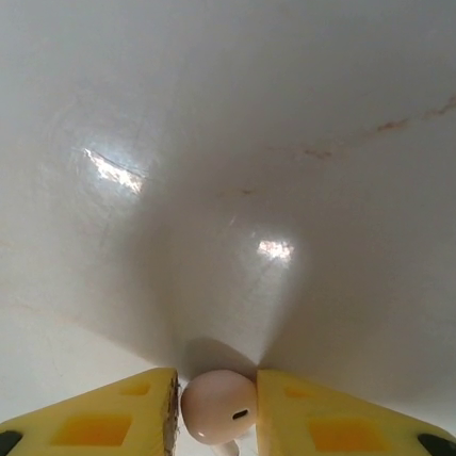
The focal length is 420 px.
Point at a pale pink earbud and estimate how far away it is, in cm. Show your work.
Pixel: (217, 405)
Opposite edges: (182, 393), (251, 429)
Size in the image = √((251 - 182)² + (429 - 393)²) = 78 px
Real size ≈ 1.7 cm
Distance = focal length × real size / size in the image = 420 × 1.7 / 78 = 9.2 cm
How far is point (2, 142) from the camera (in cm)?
6.7
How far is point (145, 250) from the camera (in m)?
0.07
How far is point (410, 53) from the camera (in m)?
0.05
